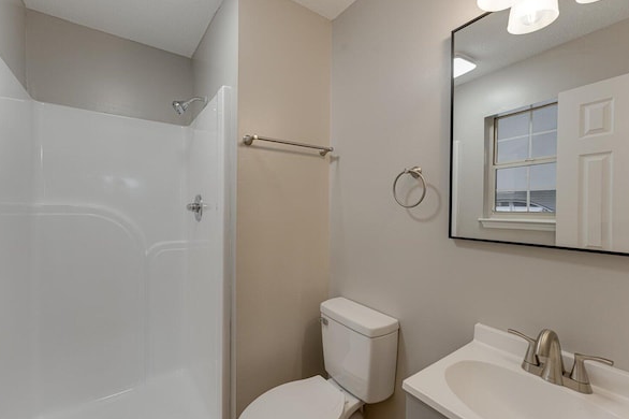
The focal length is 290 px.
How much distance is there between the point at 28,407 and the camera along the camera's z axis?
156 centimetres

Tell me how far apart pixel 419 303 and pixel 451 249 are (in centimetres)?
28

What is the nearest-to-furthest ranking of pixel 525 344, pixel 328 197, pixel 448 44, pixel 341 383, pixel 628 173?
pixel 628 173 → pixel 525 344 → pixel 448 44 → pixel 341 383 → pixel 328 197

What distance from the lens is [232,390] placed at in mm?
1428

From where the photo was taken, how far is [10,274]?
135cm

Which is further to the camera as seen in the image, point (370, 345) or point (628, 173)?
point (370, 345)

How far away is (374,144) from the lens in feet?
4.76

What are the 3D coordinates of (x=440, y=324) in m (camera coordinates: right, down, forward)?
(0.51, 0.47, 1.16)

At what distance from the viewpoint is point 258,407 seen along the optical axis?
1225 mm

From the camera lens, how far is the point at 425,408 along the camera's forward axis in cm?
77

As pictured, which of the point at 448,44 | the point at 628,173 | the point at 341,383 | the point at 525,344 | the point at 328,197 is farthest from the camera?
the point at 328,197

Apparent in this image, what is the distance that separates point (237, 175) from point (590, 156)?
4.22ft

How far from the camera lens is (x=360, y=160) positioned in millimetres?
1530

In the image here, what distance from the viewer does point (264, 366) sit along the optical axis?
58.1 inches

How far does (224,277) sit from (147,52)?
5.96 feet

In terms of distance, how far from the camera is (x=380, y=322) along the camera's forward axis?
130 centimetres

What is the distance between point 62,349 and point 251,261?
53.8 inches

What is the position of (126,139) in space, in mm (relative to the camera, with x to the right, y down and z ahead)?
(-1260, -469, 1940)

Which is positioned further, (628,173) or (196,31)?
(196,31)

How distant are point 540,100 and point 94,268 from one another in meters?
2.41

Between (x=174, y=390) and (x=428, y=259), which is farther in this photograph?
(x=174, y=390)

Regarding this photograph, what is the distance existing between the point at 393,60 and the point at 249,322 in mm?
1447

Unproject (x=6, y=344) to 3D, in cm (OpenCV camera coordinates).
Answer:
(-141, 62, 133)
